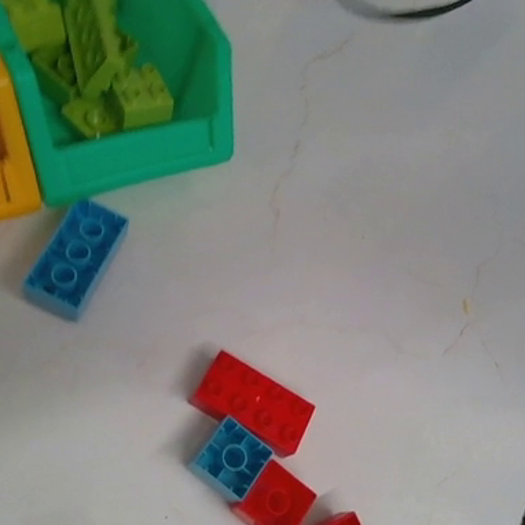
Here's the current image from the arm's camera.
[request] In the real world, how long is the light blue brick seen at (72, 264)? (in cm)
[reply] roughly 6.6 centimeters
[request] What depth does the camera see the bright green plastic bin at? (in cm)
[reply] roughly 32.3 centimeters
